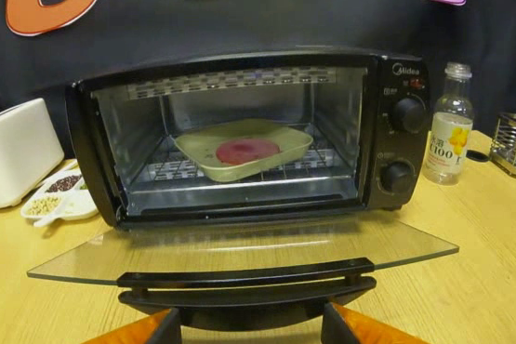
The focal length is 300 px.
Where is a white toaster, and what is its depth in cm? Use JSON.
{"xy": [8, 152], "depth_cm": 34.8}
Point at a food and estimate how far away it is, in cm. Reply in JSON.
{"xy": [240, 151], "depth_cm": 33.3}
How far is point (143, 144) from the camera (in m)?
0.36
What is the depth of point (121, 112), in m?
0.28
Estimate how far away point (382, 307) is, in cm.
20.3
